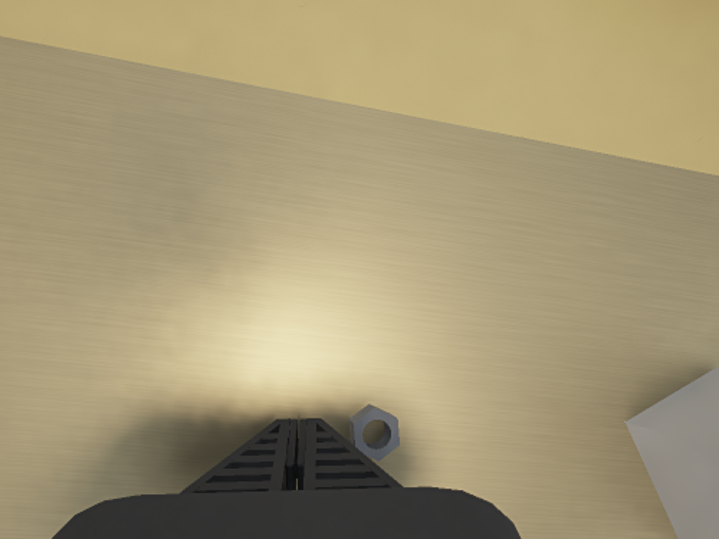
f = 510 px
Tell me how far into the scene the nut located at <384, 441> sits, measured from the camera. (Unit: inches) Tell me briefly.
The nut located at <384, 441> appears at a camera distance of 7.2in.

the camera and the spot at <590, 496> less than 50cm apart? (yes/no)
Yes.

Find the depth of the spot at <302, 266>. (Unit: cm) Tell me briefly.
The spot at <302, 266> is at a depth of 18.6cm.

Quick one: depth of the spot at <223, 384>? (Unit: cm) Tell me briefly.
The depth of the spot at <223, 384> is 17.6cm.

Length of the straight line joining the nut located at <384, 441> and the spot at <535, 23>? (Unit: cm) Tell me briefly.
The nut located at <384, 441> and the spot at <535, 23> are 17.9cm apart.

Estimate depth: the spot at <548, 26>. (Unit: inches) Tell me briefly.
The spot at <548, 26> lies at roughly 8.6in from the camera.

